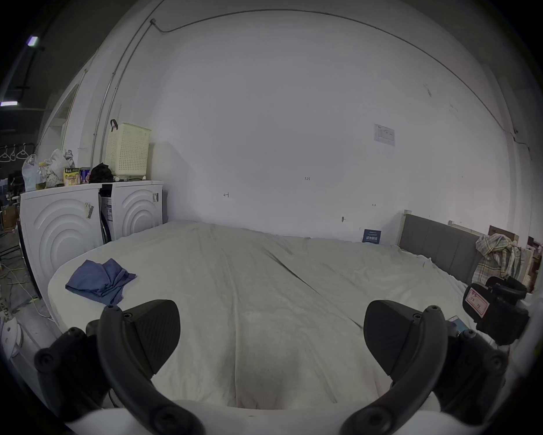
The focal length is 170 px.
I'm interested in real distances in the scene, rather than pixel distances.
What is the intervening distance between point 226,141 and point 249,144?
0.21 m

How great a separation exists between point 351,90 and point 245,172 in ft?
3.99

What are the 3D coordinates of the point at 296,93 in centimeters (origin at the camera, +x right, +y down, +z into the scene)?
(21.2, -105.6, 114.4)

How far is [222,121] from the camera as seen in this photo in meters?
1.24

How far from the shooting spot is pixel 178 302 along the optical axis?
0.41 meters

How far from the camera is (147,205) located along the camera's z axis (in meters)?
1.09

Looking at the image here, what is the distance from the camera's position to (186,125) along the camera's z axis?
50.15 inches

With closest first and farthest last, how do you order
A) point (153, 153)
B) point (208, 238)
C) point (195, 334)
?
point (195, 334) → point (208, 238) → point (153, 153)

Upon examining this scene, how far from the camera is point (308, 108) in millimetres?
1162

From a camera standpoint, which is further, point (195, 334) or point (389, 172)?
point (389, 172)

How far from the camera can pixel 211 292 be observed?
48.8 centimetres

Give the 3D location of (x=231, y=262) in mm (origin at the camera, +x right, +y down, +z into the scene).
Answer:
(-179, 201, 704)

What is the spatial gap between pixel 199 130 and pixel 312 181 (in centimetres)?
108.9

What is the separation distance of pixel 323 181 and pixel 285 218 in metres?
0.43

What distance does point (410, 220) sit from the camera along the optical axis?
41.83 inches

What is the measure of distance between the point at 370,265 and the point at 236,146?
1292 millimetres

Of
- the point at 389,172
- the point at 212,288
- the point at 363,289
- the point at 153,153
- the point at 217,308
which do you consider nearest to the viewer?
the point at 217,308

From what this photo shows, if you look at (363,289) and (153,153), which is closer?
(363,289)

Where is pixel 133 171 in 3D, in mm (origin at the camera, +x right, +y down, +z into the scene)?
(-1200, -404, 1087)

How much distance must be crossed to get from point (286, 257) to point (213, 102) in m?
1.44

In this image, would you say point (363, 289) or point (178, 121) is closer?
point (363, 289)

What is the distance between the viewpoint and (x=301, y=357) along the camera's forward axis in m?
0.29

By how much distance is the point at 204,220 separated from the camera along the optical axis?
140.0 cm
